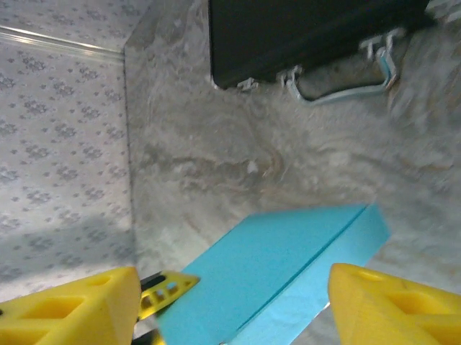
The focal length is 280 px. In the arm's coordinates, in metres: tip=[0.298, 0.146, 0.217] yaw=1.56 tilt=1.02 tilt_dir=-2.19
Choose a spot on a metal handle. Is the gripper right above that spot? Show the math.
Metal handle: at (347, 93)
Spot straight below the gripper: (444, 224)
Offset right in the picture ≈ -0.064 m
Offset up in the picture ≈ 0.119 m
Picture right, in the arm's axes = (cos(yaw), sin(yaw)) = (cos(1.56), sin(1.56)) = (0.011, 1.000)
Picture up, in the arm's axes = (-sin(yaw), cos(yaw)) = (-1.000, 0.011)
Move = offset right × picture right + offset up × picture up = -0.064 × (0.011, 1.000) + 0.119 × (-1.000, 0.011) = (-0.120, -0.063) m
Goal = tip + move = (0.298, 0.146) + (-0.120, -0.063) = (0.178, 0.083) m
Distance to move = √((-0.120)² + (-0.063)²) = 0.136 m
Lined up (within 0.02 m)? 0.136 ≥ 0.02, so no
